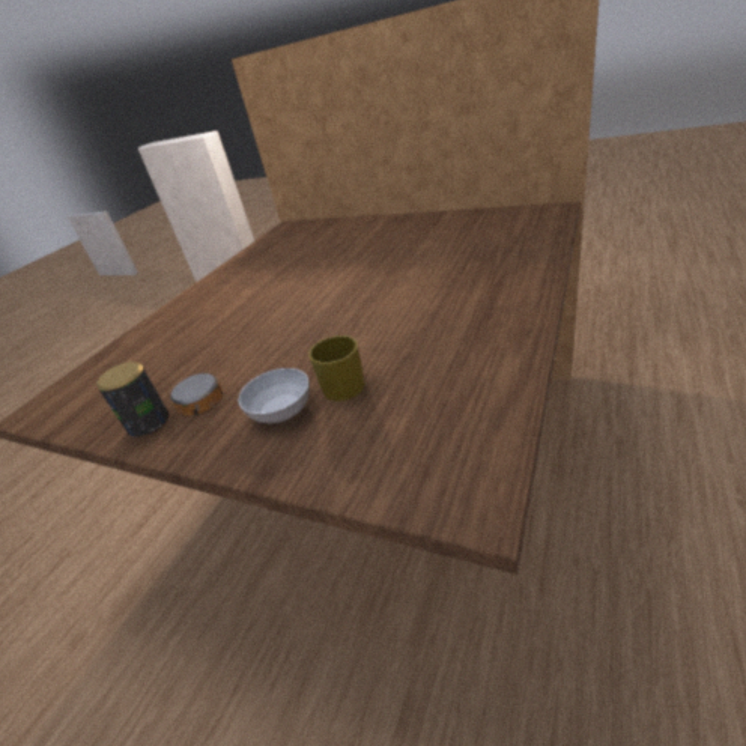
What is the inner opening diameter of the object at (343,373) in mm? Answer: 75 mm
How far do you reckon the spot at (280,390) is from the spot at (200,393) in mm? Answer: 137 mm
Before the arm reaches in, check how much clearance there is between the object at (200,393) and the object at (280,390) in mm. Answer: 72 mm
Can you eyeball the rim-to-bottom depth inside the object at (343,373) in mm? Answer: 75 mm
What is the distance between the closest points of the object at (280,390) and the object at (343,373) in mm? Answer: 13 mm
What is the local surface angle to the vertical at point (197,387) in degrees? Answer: 89 deg
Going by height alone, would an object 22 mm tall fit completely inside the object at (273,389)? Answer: yes
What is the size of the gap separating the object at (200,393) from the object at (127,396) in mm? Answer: 14 mm
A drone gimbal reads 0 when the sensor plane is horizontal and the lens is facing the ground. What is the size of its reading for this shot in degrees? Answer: 55 deg
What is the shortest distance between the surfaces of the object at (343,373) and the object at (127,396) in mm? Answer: 273 mm
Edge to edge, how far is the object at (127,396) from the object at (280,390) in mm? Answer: 150 mm
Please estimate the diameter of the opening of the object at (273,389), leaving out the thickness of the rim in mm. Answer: 113 mm
